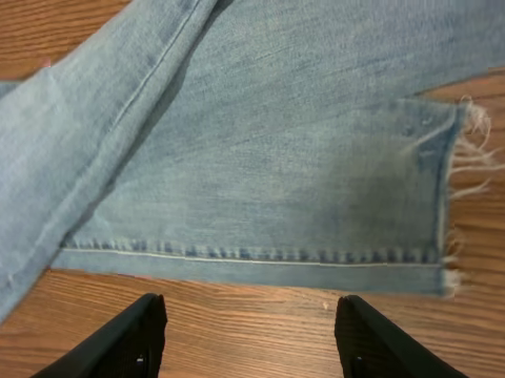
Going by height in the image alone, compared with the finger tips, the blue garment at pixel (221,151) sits higher.
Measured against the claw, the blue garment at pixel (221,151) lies left.
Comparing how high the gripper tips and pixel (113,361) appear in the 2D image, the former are higher.
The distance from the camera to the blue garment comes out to 249 mm.
